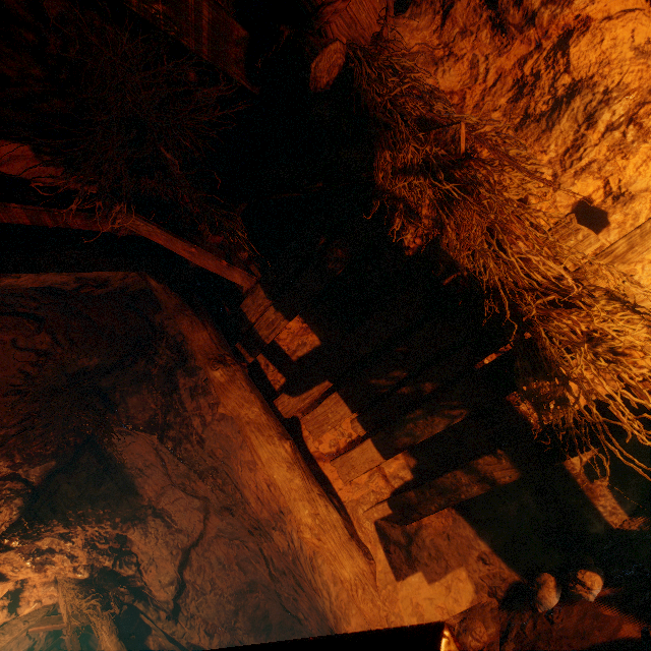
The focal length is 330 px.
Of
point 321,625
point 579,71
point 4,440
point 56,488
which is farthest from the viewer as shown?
point 56,488

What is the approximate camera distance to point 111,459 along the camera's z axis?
17.1ft

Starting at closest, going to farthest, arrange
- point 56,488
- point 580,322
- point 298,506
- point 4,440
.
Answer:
point 580,322, point 298,506, point 4,440, point 56,488

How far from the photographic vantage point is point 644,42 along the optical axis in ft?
5.69

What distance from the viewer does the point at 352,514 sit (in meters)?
3.05

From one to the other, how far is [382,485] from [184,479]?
3325mm

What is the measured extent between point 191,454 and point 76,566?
3.47m

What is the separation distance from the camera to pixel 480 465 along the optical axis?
2420mm

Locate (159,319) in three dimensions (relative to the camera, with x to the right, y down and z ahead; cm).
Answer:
(-234, -8, 457)

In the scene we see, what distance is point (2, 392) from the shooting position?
11.6 ft

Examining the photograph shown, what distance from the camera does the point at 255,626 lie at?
5.09m

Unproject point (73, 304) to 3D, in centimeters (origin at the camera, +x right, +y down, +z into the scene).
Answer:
(-295, -24, 382)

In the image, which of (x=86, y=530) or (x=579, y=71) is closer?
(x=579, y=71)

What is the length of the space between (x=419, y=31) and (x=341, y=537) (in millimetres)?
3954

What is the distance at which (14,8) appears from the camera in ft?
5.39

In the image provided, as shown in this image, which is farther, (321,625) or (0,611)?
(0,611)

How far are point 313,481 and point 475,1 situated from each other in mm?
3764

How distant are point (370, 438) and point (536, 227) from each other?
206 cm

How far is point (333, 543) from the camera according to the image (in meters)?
2.84

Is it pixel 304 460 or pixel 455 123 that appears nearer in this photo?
pixel 455 123

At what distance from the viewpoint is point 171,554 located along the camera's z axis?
531 centimetres

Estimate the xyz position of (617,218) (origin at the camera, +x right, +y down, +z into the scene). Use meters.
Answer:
(1.86, -0.68, 2.07)

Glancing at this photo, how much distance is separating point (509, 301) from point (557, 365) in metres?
0.42
